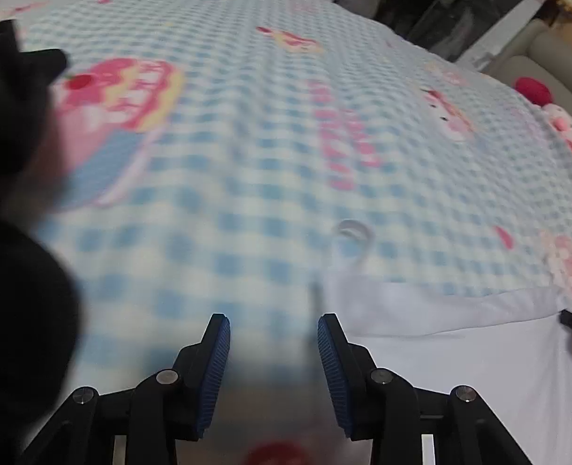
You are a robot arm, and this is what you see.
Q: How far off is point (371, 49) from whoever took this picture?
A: 51.5 centimeters
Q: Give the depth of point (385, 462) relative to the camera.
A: 4.4 centimeters
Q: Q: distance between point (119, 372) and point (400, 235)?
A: 20.5 centimeters
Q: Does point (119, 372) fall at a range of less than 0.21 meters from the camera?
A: yes
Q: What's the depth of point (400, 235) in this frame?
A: 21.2 centimeters
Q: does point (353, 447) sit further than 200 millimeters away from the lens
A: no
